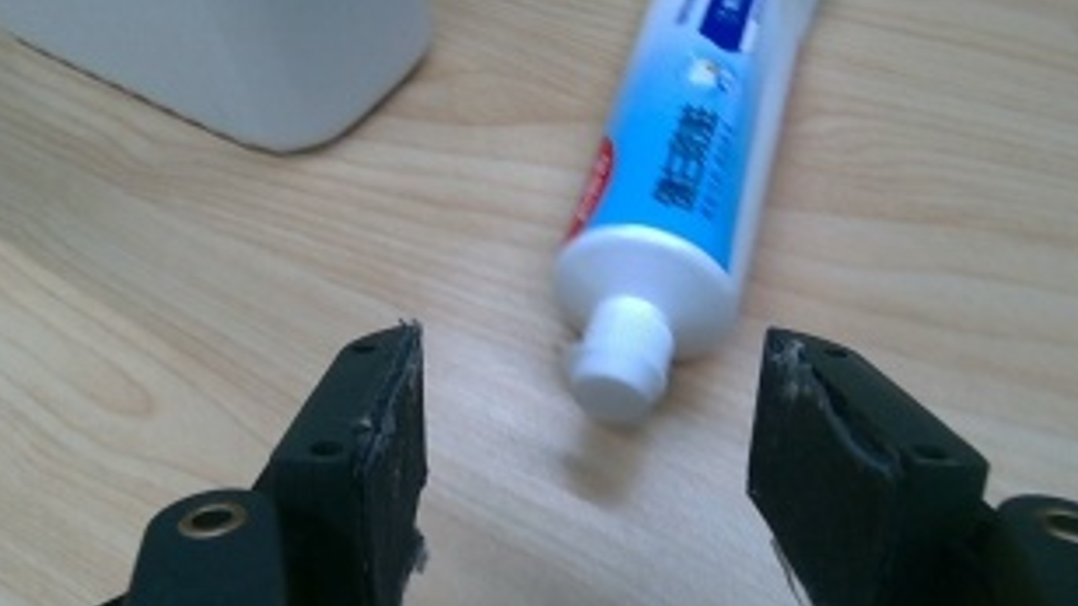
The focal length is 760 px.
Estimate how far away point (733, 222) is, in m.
0.150
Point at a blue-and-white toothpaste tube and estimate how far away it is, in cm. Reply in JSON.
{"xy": [656, 257], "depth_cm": 14.2}
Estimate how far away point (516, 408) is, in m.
0.165
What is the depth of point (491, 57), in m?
0.229
